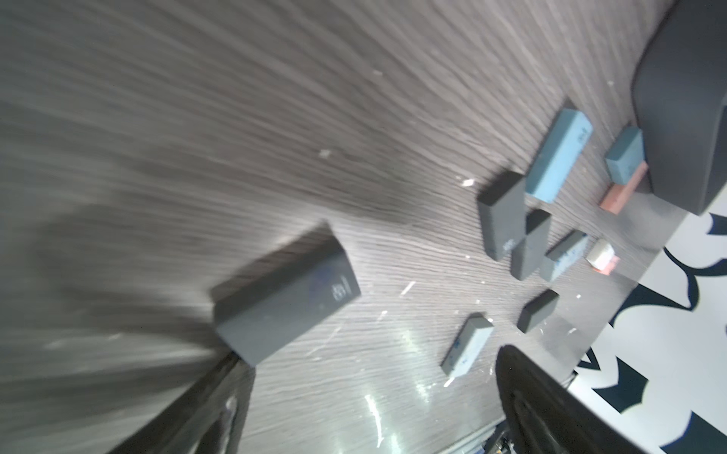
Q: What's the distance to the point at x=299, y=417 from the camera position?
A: It's 128 mm away.
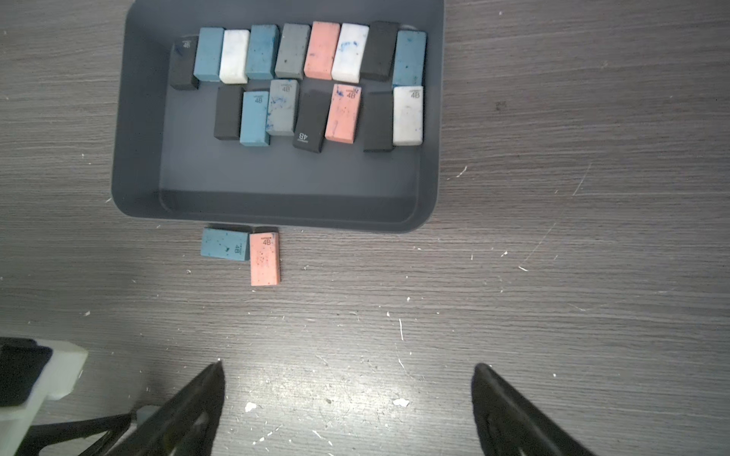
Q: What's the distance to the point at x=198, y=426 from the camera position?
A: It's 81 mm away.
